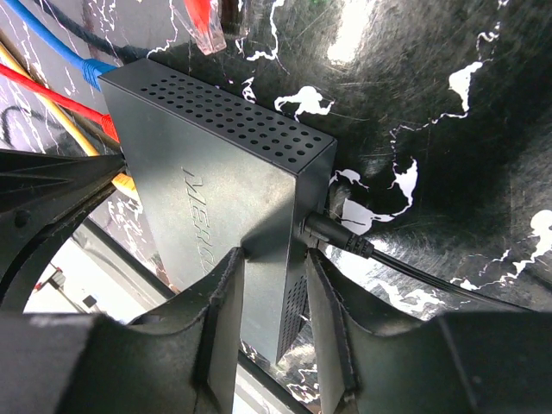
Q: Which is closer: pixel x=273, y=167, pixel x=190, y=229?
A: Pixel x=273, y=167 is closest.
Q: which one is more distant pixel x=472, y=291 or pixel x=37, y=195
A: pixel x=37, y=195
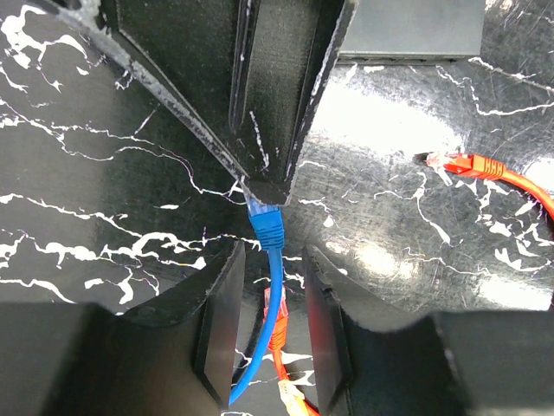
Q: Which is closer: pixel x=530, y=65, pixel x=177, y=22?
A: Pixel x=177, y=22 is closest.
Q: which one is more distant pixel x=327, y=278 or pixel x=409, y=196
A: pixel x=409, y=196
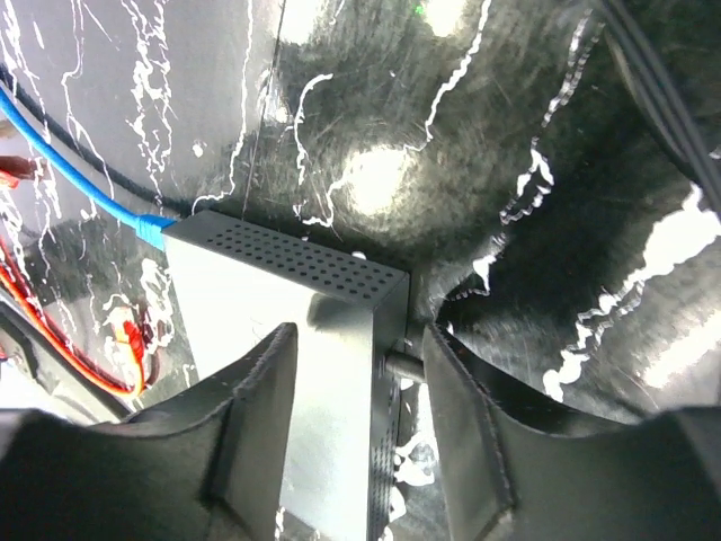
Q: Which is closer: pixel x=506, y=120, pixel x=283, y=192?
A: Pixel x=506, y=120 is closest.
Q: which one is more distant pixel x=497, y=304 or pixel x=157, y=291
A: pixel x=157, y=291
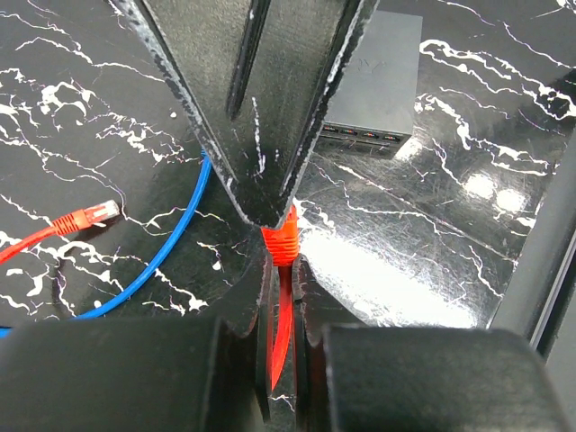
Q: Which is closer: pixel x=68, y=76, pixel x=295, y=175?
A: Pixel x=295, y=175 is closest.
Q: which one is more distant pixel x=24, y=139 or pixel x=262, y=113
A: pixel x=24, y=139
